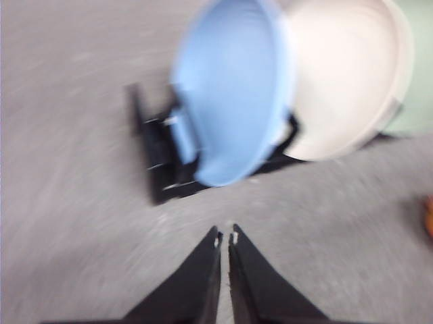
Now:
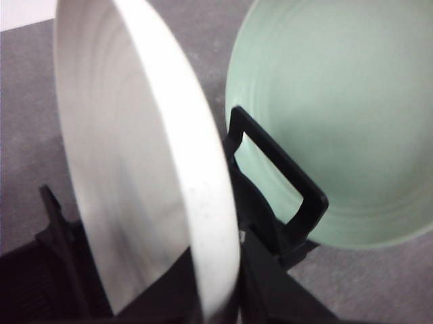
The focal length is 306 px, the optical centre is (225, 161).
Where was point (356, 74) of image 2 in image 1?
[421, 47]
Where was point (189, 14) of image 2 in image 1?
out of view
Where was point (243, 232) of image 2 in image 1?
on the gripper
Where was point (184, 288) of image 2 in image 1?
on the gripper
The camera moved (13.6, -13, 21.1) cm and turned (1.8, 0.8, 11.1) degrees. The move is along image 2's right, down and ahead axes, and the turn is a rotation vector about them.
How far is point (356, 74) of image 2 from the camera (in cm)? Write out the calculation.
In image 1: (421, 47)
Lens distortion: small
Without the rotation = (421, 47) rotated by (-1.8, -0.8, -11.1) degrees = (389, 24)
Parallax in y = 24 - 74 = -50 px
Pixels from centre = 24 - 161 = -137 px
Depth = (focal length × move down - pixels from centre × move ahead) / parallax = (306 × (-13) - (-137) × 21.1) / (-50) = (-3978 - (-2890.7)) / (-50) = -1087.3 / (-50) = 21.7 cm
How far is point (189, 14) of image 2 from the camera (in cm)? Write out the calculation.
In image 1: out of view, so can't triangulate
Depth ≈ 48.4 cm
